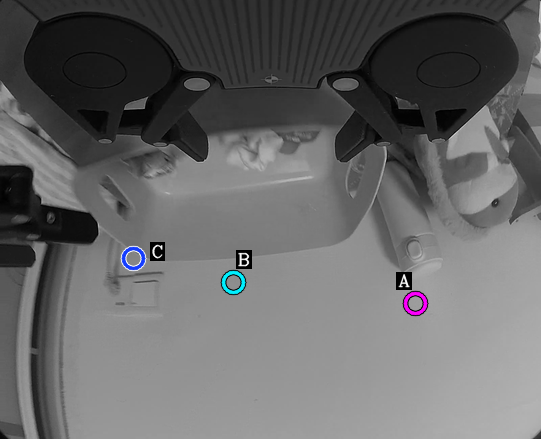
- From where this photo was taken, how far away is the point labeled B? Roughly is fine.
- 0.42 metres
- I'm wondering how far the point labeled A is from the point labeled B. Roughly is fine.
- 0.30 metres
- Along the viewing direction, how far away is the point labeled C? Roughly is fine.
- 0.52 metres
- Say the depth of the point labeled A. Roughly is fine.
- 0.32 metres
